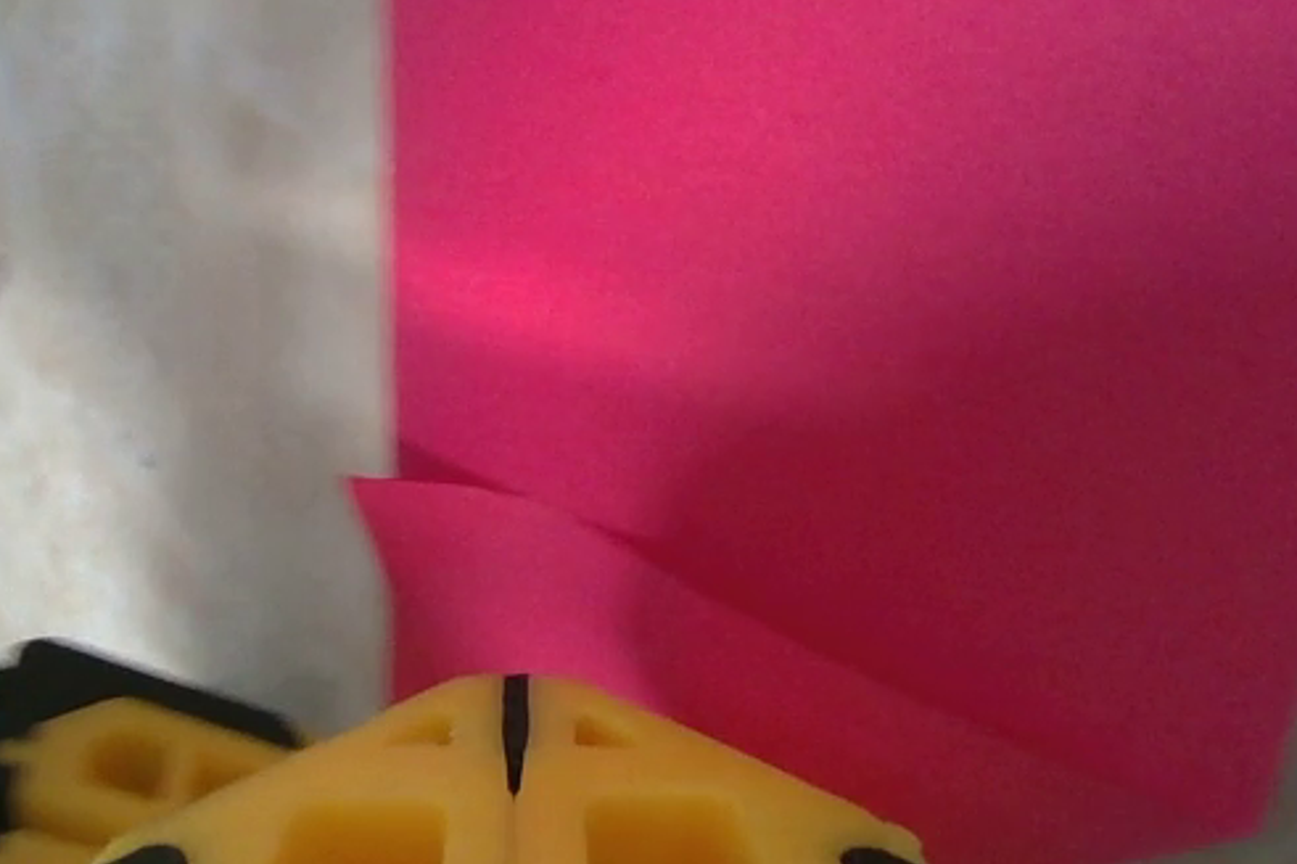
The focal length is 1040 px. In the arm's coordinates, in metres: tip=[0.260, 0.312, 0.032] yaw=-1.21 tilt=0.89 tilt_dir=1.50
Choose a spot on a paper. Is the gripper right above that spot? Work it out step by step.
Paper: at (857, 173)
Where the gripper would land: (661, 671)
Error right in the image ≈ 0.020 m
Error up in the image ≈ 0.049 m
Image right, in the arm's axes = (cos(yaw), sin(yaw)) = (cos(-1.21), sin(-1.21)) = (0.353, -0.936)
Image up, in the arm's axes = (-sin(yaw), cos(yaw)) = (0.936, 0.353)
Move = error right × image right + error up × image up = 0.020 × (0.353, -0.936) + 0.049 × (0.936, 0.353) = (0.053, -0.001) m
New position = tip + move = (0.260, 0.312) + (0.053, -0.001) = (0.313, 0.311) m
Length of the move = √(0.053² + (-0.001)²) = 0.053 m
Lined up (within 0.02 m)? 0.053 ≥ 0.02, so no
